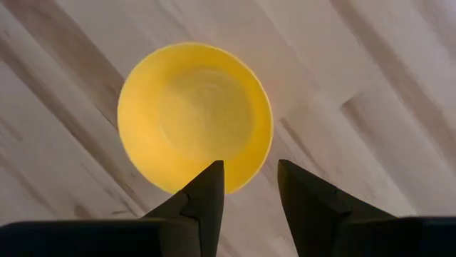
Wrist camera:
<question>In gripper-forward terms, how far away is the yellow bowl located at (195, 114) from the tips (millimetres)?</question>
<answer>114 millimeters</answer>
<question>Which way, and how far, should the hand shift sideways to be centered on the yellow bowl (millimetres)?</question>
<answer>48 millimeters to the left</answer>
